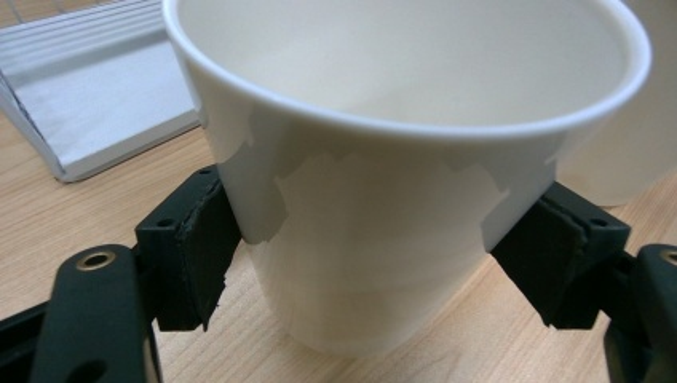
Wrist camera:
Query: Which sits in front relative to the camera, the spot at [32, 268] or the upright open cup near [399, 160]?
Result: upright open cup near [399, 160]
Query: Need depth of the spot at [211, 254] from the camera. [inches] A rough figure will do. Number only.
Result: 3
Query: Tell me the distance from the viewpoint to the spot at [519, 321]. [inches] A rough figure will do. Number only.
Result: 6
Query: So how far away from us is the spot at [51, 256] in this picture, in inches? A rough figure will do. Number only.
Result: 6
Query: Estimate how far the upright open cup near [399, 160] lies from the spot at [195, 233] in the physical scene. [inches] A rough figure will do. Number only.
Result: 2
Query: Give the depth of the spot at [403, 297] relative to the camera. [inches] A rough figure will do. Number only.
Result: 3
